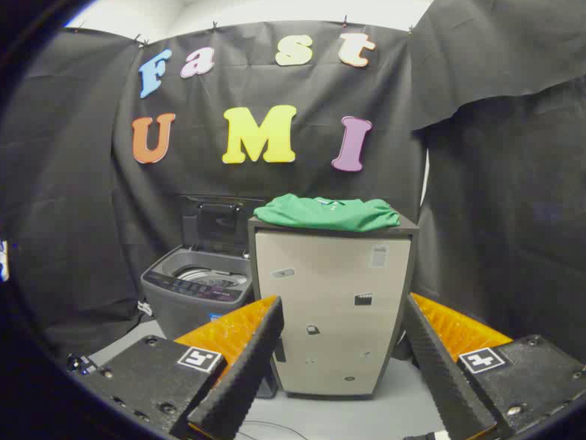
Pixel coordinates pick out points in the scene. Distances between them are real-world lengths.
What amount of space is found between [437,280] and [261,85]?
1.357 m

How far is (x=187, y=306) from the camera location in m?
0.627

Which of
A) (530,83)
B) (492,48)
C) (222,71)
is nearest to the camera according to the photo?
(530,83)

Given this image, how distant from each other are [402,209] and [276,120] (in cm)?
76.6

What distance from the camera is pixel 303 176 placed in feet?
3.642

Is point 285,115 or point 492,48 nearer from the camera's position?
point 492,48

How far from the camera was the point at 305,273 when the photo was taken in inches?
21.92

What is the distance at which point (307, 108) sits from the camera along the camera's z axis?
1017 millimetres

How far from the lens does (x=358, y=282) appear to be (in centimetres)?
54.2

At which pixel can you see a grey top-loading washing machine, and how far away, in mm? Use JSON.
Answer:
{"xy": [197, 290], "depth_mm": 667}

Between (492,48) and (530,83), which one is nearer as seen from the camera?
(530,83)

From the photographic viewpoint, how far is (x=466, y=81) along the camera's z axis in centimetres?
48.0

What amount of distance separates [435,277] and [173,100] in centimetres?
172.3

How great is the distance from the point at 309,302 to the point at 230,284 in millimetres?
320

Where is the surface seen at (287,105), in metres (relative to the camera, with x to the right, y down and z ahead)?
(-0.053, -0.610, 1.023)

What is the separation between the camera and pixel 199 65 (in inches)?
39.27

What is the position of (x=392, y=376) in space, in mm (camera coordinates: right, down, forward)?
(423, 921, 885)

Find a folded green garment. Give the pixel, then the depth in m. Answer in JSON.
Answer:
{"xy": [327, 212], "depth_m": 0.566}

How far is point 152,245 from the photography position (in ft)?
4.272

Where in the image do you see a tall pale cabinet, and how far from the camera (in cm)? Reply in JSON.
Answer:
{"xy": [330, 307], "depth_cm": 57.3}
